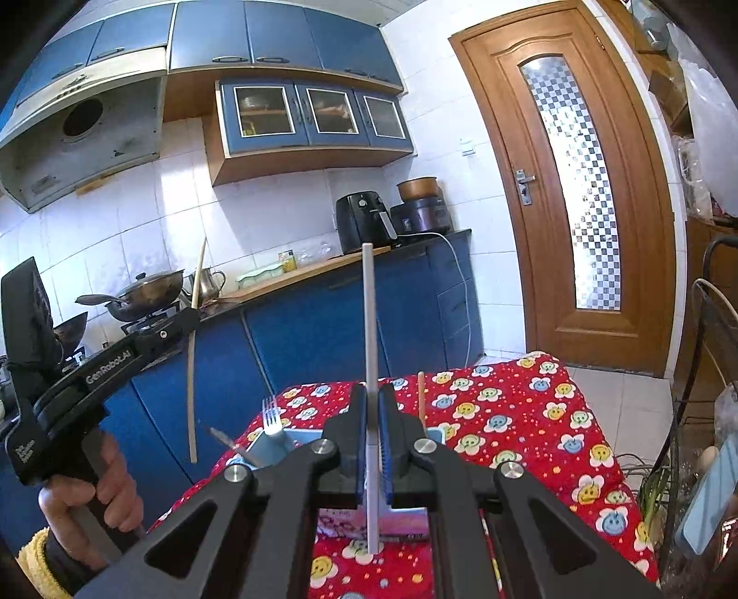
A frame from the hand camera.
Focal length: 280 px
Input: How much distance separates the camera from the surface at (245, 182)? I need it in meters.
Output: 1.161 meters
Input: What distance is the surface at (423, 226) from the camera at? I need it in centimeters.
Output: 138.2 centimeters
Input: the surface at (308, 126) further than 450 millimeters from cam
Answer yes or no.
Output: yes
